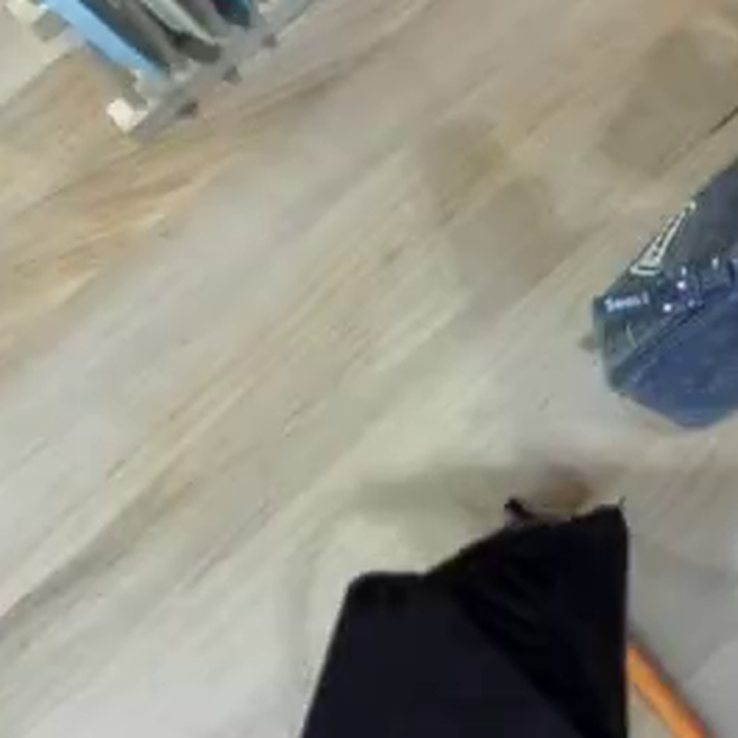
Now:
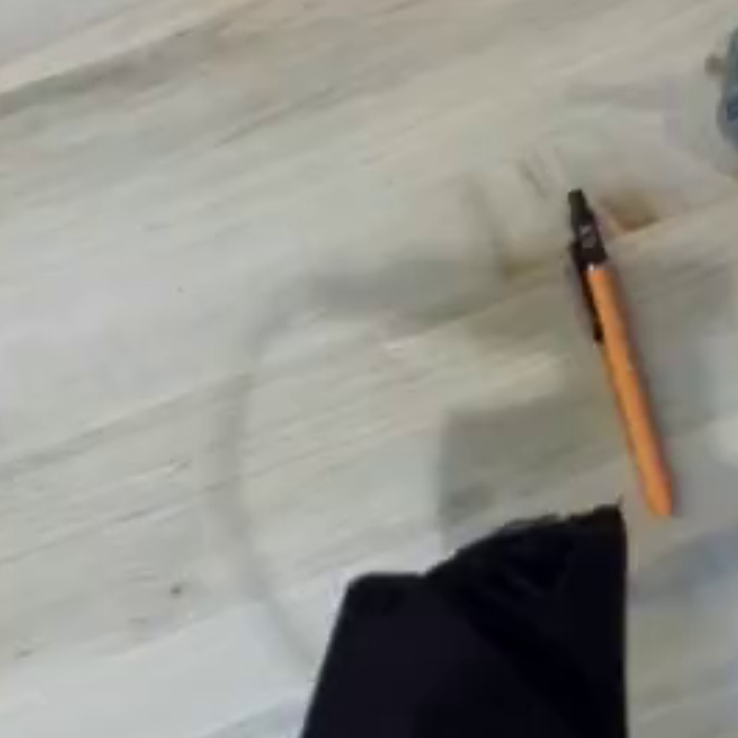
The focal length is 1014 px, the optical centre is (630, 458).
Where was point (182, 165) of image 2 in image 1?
[161, 622]
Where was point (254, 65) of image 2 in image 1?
[195, 511]
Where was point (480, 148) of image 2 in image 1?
[413, 498]
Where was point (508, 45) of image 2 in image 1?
[404, 402]
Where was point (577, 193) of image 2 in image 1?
[512, 501]
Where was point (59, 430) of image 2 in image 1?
out of view
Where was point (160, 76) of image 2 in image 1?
[117, 554]
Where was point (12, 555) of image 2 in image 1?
out of view
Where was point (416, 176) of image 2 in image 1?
[367, 546]
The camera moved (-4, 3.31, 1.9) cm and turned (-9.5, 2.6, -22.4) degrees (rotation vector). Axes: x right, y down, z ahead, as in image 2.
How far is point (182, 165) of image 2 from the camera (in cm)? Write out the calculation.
Same point in image 1: (161, 622)
Lens distortion: small
With the camera's turn undone = (161, 622) rotated by (9.5, -2.6, 22.4) degrees = (109, 254)
Disparity in y = 254 - 165 = 89 px
Pixels from centre = 254 - 458 = -204 px
Depth = (focal length × move down - pixels from centre × move ahead) / disparity = (1014 × 3.31 - (-204) × 1.9) / 89 = (3356.34 - (-387.6)) / 89 = 3743.94 / 89 = 42.1 cm
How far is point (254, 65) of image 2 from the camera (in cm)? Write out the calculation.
Same point in image 1: (195, 511)
Lens distortion: small
With the camera's turn undone = (195, 511) rotated by (9.5, -2.6, 22.4) degrees = (178, 159)
Disparity in y = 159 - 65 = 94 px
Pixels from centre = 159 - 458 = -299 px
Depth = (focal length × move down - pixels from centre × move ahead) / disparity = (1014 × 3.31 - (-299) × 1.9) / 94 = (3356.34 - (-568.1)) / 94 = 3924.44 / 94 = 41.7 cm
